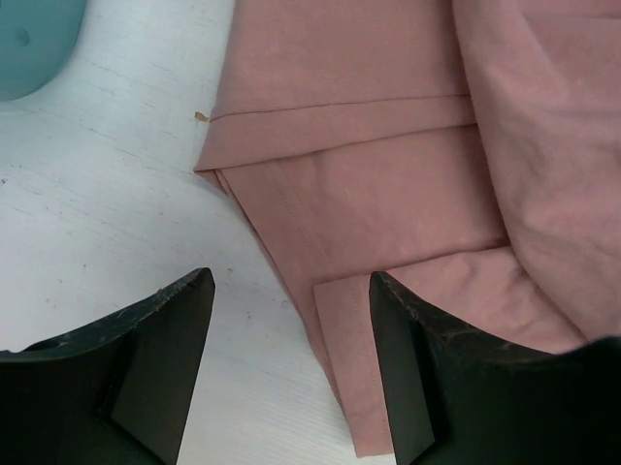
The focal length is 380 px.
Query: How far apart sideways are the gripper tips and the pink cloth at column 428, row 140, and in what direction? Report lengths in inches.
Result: 2.5 inches right.
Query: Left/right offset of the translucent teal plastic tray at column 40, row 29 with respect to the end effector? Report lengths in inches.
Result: 4.9 inches left.
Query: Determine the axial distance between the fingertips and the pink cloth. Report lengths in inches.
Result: 2.7 inches.
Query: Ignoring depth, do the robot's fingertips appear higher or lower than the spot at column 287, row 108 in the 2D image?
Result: Lower.
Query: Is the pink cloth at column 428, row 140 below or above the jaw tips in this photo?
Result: Above.
